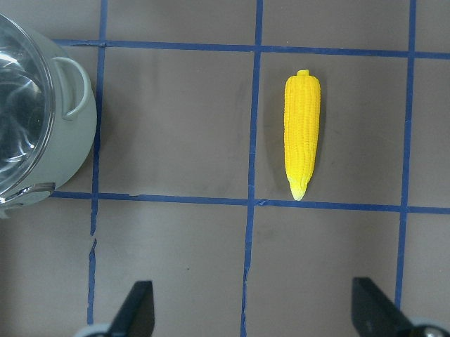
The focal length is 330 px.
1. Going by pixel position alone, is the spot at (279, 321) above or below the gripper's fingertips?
Below.
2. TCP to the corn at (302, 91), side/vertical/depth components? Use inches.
Right 3.7 inches, up 5.4 inches, forward 12.5 inches.
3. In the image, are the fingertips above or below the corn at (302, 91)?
Below.
